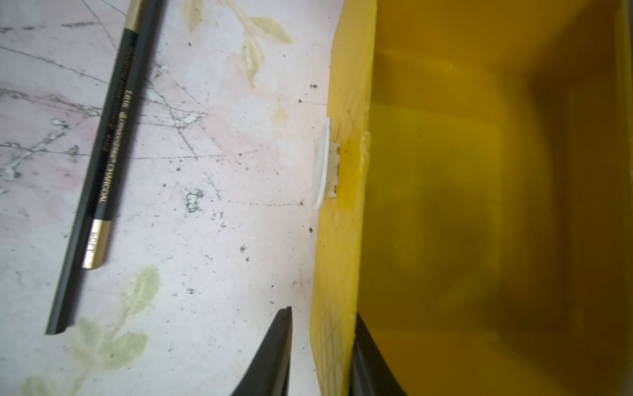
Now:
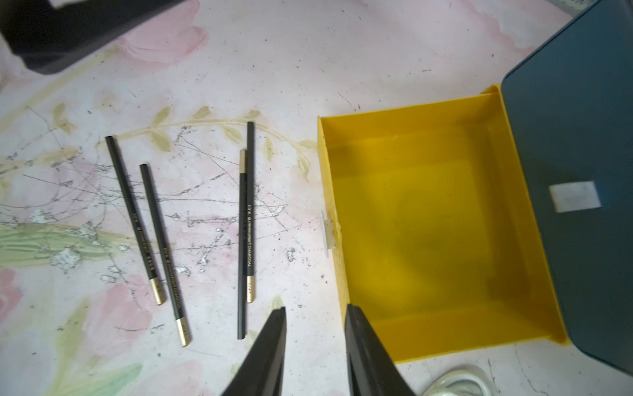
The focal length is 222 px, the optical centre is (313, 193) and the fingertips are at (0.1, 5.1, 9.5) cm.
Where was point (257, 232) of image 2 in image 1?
[138, 147]
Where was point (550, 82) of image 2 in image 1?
out of view
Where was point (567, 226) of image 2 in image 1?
out of view
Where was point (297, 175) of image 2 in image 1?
[237, 71]
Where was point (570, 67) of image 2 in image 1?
out of view
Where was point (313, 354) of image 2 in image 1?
[196, 377]
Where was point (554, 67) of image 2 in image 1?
out of view
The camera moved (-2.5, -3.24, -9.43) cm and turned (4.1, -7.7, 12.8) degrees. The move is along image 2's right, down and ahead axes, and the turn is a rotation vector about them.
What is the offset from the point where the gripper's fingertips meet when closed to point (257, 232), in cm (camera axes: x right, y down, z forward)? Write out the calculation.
Match in image 1: (138, 147)
Lens distortion: small
Without the rotation = (138, 147) rotated by (-4.1, 7.7, -12.8) degrees = (179, 199)
Shift in x = 179 - 257 = -78 px
Pixels from centre = 179 - 313 = -134 px
Depth = (focal length · move right - pixels from centre · move ahead) / shift = (222 · (-2.5) - (-134) · (-9.43)) / (-78) = (-555 - 1263.62) / (-78) = -1818.62 / (-78) = 23.3 cm
Right of the camera ≈ -5.9 cm
Down from the camera ≈ 3.8 cm
Offset = (right, down, depth) - fingertips = (-5.9, 3.8, 23.3) - (0.1, 5.1, 9.5) = (-6.0, -1.3, 13.8) cm
Between the fingers? no
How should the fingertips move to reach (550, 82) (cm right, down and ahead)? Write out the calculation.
Match in image 1: out of view, so can't triangulate
Depth by eye ≈ 14.4 cm
Right of the camera ≈ 15.5 cm
Down from the camera ≈ -6.8 cm
Offset = (right, down, depth) - fingertips = (15.5, -6.8, 14.4) - (0.1, 5.1, 9.5) = (15.4, -11.9, 4.9) cm
Between the fingers? no
